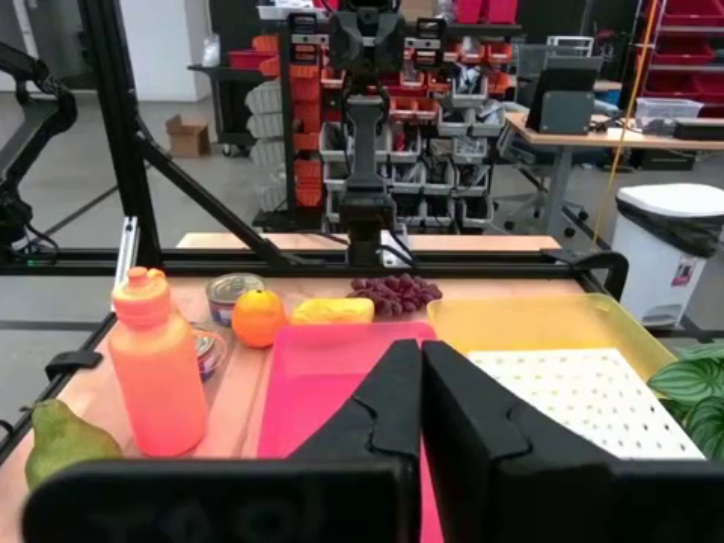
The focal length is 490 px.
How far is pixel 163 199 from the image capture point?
341.6cm

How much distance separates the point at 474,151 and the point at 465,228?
419 millimetres

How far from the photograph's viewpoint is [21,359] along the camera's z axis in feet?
6.441

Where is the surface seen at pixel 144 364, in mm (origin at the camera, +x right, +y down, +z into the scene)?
(-196, 83, 439)

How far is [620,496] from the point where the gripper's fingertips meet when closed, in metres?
0.075

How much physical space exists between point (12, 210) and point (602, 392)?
0.891 metres

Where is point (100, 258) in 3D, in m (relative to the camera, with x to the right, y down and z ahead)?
(-0.455, -0.022, 0.851)

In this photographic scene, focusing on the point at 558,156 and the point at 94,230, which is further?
the point at 94,230

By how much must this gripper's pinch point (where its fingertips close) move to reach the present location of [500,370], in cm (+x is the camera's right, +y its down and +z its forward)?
(11.9, 7.5, 35.0)

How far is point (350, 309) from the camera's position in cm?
66.4

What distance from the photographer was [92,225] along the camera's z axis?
122.46 inches

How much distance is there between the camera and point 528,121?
2381 mm

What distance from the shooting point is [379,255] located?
841mm

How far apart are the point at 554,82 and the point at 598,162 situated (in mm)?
2015

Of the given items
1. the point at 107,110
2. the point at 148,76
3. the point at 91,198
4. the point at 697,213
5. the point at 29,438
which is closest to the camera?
the point at 29,438

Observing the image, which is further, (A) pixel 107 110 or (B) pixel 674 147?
(B) pixel 674 147

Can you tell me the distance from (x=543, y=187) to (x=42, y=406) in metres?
3.554

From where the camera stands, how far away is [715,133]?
2275mm

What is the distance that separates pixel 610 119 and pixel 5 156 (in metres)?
2.558

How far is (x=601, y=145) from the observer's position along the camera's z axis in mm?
2256

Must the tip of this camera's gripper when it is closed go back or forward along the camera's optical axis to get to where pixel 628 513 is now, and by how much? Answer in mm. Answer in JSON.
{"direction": "back", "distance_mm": 74}

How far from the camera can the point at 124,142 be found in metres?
0.729

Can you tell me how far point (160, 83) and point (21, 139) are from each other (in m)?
4.921

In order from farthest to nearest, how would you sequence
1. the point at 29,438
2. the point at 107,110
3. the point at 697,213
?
1. the point at 697,213
2. the point at 107,110
3. the point at 29,438

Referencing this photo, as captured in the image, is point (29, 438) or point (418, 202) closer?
point (29, 438)

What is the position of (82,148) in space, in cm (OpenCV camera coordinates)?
(-261.8, -115.1, 457.5)

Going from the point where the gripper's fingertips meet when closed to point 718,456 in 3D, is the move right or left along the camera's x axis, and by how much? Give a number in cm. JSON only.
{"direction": "right", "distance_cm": 28.4}
